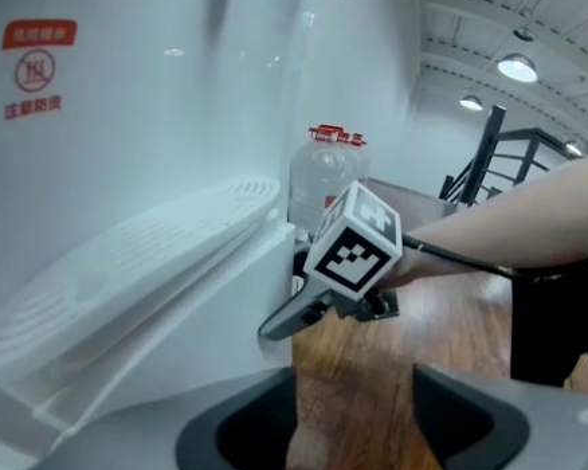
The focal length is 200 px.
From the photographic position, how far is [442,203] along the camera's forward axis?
1824 millimetres

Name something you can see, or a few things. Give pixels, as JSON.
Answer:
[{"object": "cabinet wall", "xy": [173, 372]}]

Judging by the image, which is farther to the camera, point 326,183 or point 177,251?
point 326,183

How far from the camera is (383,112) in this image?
6.327 feet

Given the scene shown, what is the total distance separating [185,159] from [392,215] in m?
0.18

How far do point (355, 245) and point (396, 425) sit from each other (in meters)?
0.45

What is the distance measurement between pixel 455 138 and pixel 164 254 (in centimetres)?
485.4

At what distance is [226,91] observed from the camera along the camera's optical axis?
5.74 inches

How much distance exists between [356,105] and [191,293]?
64.57 inches

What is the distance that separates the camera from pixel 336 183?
2.708 feet

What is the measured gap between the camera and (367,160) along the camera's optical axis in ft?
3.85

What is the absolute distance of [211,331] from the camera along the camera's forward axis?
0.15 metres

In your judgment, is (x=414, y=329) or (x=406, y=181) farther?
(x=406, y=181)

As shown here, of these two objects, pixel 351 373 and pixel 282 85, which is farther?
pixel 351 373

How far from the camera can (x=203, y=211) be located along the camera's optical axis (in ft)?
0.42

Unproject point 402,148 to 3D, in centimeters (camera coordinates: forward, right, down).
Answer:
(365.3, 210.7, -185.2)

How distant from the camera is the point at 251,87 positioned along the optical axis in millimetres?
159

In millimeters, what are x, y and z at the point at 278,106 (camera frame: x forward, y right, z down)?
(175, -17, -116)
